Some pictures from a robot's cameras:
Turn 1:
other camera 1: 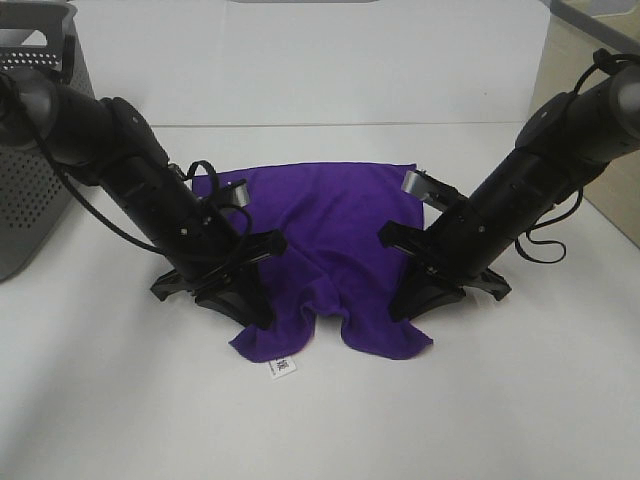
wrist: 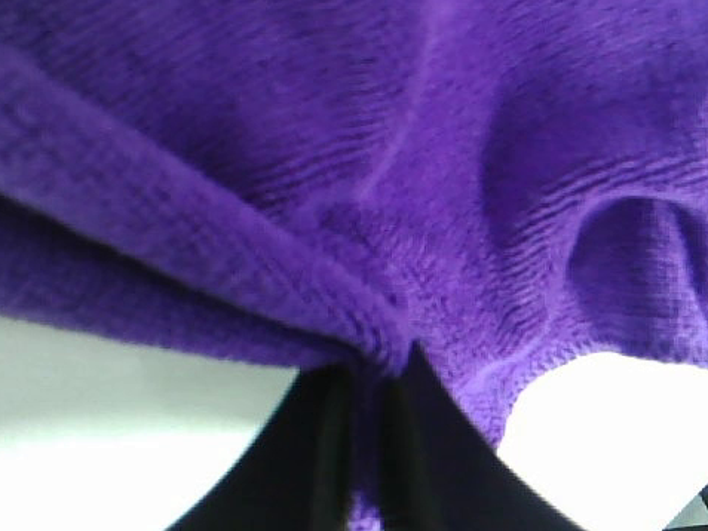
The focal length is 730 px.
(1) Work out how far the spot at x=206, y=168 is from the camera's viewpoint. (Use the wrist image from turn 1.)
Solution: 94 mm
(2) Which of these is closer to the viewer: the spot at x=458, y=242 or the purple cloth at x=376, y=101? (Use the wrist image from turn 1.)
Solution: The purple cloth at x=376, y=101
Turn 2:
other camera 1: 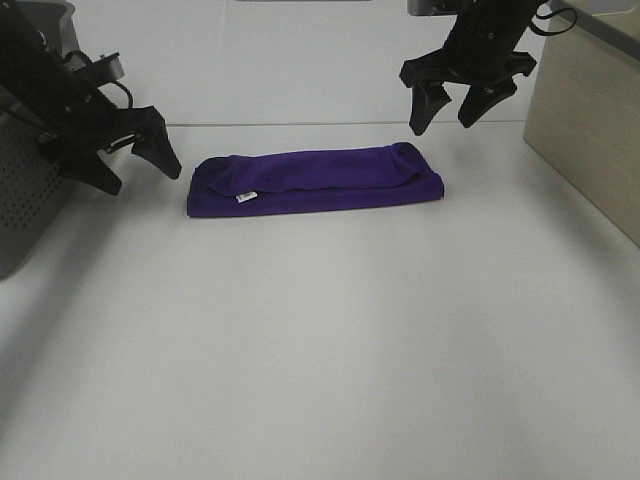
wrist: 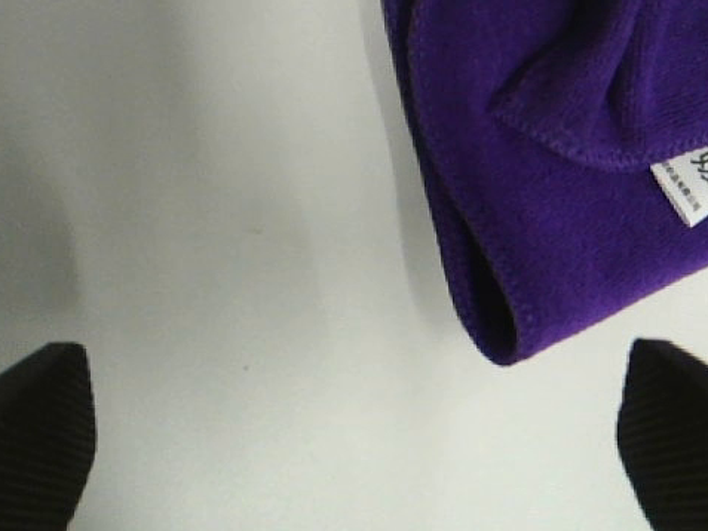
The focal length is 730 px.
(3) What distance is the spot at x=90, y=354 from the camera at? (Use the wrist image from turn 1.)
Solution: 104 mm
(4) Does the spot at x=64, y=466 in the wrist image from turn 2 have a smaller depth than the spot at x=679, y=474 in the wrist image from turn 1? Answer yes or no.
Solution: Yes
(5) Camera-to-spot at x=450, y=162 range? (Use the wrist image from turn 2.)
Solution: 191 mm
